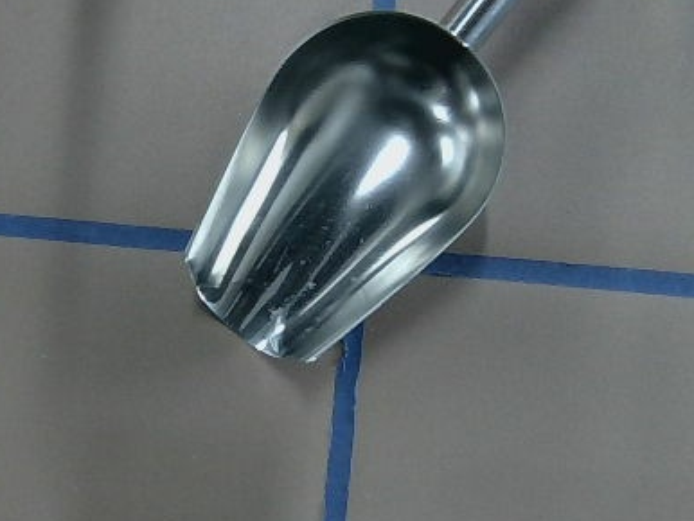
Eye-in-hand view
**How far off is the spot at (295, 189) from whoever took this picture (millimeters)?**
It's 341 mm away.

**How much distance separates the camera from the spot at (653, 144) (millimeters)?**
I'd estimate 362 mm.

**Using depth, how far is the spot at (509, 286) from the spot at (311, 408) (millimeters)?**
I get 99 mm.

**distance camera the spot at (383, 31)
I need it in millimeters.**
Somewhere near 324 mm.

